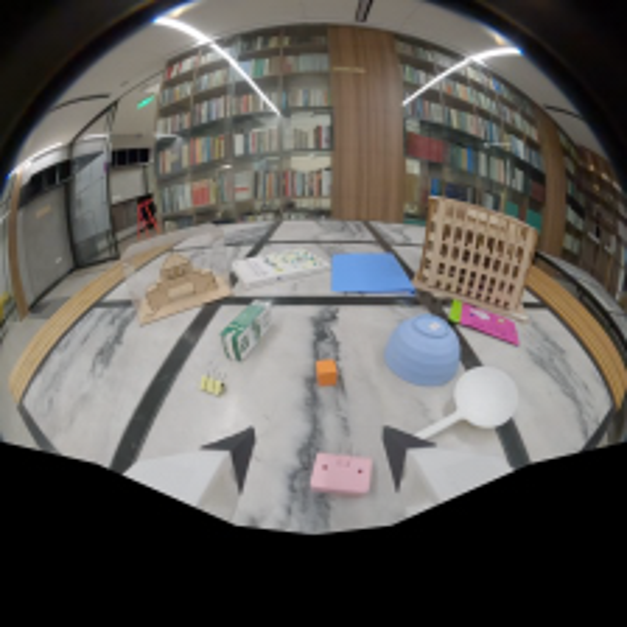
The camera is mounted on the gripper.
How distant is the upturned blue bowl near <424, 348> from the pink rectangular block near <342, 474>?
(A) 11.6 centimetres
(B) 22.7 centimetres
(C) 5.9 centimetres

B

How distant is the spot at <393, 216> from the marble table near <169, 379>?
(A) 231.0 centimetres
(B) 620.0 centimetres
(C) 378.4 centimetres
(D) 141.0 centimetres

A

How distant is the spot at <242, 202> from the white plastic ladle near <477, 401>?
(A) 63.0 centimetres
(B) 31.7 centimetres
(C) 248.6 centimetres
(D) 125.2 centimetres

C

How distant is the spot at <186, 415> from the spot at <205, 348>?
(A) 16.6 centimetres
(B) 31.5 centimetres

A

